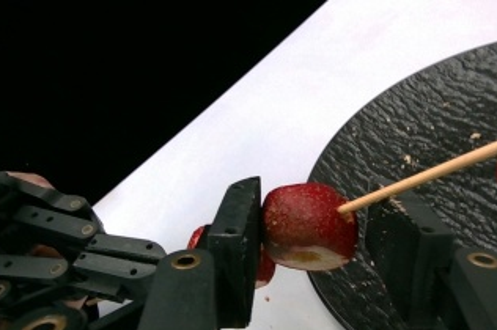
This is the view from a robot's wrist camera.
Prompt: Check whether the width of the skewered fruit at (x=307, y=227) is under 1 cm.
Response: No

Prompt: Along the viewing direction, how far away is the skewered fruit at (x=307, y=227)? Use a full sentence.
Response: The camera sees the skewered fruit at (x=307, y=227) at a depth of 9 cm.

